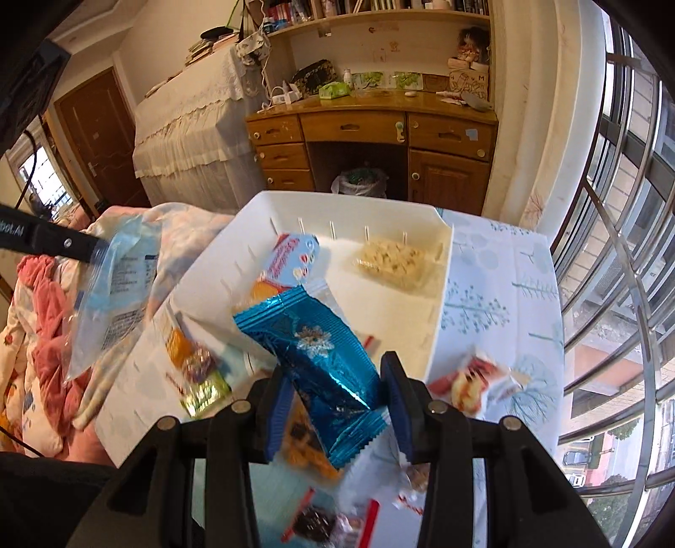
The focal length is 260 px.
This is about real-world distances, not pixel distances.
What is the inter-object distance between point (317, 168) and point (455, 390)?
1.279 m

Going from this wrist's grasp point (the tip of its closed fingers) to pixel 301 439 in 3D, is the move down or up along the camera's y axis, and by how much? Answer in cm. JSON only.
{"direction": "down", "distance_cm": 10.6}

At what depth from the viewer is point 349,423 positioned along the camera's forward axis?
3.40 inches

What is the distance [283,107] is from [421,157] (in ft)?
2.426

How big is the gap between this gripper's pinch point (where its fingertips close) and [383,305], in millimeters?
216

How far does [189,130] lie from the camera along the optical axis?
1.157m

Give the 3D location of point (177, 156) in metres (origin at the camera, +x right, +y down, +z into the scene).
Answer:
(-1.094, -0.907, 1.329)

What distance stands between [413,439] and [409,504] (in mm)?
218

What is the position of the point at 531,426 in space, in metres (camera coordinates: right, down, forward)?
(0.221, 0.156, 0.202)

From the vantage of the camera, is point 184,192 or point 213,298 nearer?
point 213,298

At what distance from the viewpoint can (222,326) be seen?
0.813 ft

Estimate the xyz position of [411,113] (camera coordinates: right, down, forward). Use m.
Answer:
(0.274, -0.658, 0.771)

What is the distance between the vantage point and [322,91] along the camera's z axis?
0.985 m

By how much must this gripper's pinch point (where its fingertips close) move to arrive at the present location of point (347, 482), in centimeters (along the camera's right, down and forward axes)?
(0.8, 16.1, 8.2)

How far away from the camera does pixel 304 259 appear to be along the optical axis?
1.181ft

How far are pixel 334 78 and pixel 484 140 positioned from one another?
3.224ft

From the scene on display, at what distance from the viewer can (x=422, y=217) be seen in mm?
330

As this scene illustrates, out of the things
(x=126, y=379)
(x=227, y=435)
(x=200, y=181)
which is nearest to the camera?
(x=227, y=435)

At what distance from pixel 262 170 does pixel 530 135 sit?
4.754ft

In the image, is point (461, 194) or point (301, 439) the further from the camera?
point (461, 194)

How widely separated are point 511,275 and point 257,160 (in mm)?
1426

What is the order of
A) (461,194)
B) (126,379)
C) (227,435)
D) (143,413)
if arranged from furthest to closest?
(461,194), (126,379), (143,413), (227,435)

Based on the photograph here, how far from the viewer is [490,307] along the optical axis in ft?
1.007

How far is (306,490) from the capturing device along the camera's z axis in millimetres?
209

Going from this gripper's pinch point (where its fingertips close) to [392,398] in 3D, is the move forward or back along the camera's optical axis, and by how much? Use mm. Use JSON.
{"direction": "back", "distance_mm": 38}

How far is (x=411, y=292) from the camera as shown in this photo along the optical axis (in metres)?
0.341

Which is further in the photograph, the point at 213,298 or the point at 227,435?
the point at 213,298
